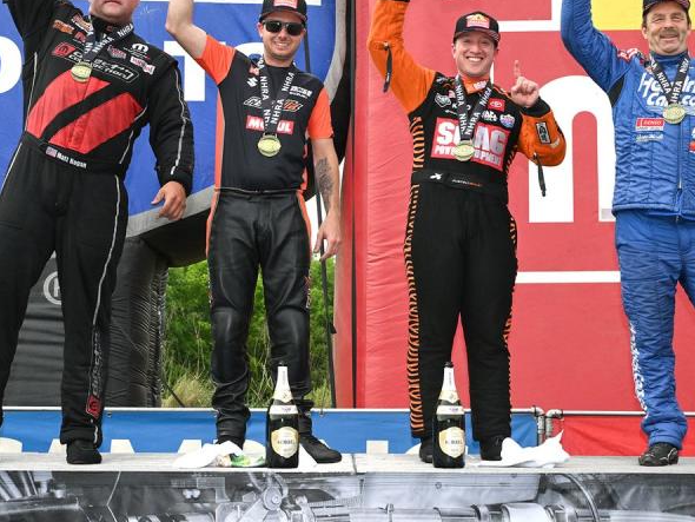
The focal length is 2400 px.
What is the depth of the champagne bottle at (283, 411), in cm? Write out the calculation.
Endpoints: (284, 365), (283, 468)
Physical span ≈ 30.0 cm
Span in the image = √((284 − 283)² + (468 − 365)²) = 103 px
Depth = focal length × physical span ÷ span in the image = 2400 × 30.0 ÷ 103 = 699.0 cm
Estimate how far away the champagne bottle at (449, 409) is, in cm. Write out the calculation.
Endpoints: (449, 362), (449, 468)
Physical span ≈ 31.4 cm
Span in the image = 468 − 362 = 106 px
Depth = focal length × physical span ÷ span in the image = 2400 × 31.4 ÷ 106 = 710.9 cm
